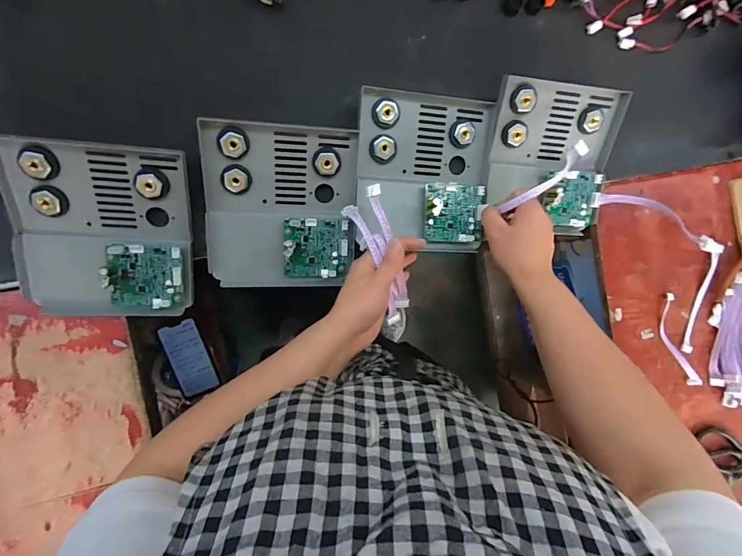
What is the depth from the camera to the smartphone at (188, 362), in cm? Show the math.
Edges: (175, 325), (204, 394)
True size across the view ~ 14.5 cm
Apparent size = sqrt((204 - 175)**2 + (394 - 325)**2) = 75 px
Focal length ~ 380 px
Depth = focal length * true size / apparent size = 380 * 14.5 / 75 = 73.5 cm
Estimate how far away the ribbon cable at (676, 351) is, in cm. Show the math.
Edges: (665, 293), (696, 385)
True size across the view ~ 13.9 cm
Apparent size = sqrt((696 - 665)**2 + (385 - 293)**2) = 97 px
Depth = focal length * true size / apparent size = 380 * 13.9 / 97 = 54.5 cm
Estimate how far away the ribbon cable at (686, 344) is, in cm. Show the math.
Edges: (715, 240), (680, 349)
True size across the view ~ 16.6 cm
Apparent size = sqrt((715 - 680)**2 + (349 - 240)**2) = 114 px
Depth = focal length * true size / apparent size = 380 * 16.6 / 114 = 55.3 cm
